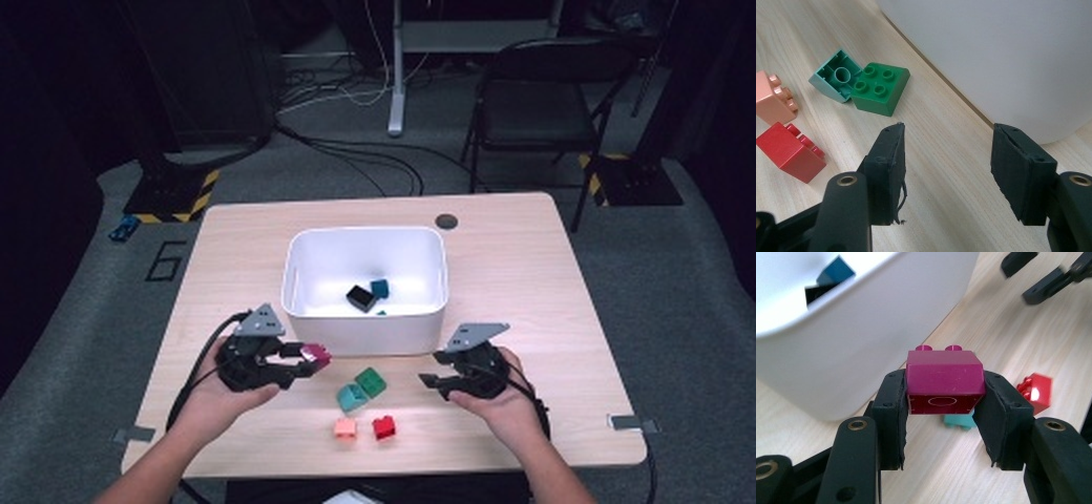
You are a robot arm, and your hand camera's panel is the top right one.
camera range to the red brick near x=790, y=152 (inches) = 5.5
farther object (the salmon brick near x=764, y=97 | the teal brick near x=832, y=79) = teal brick
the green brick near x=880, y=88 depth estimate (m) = 0.176
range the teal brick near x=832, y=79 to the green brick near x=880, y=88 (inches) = 1.8
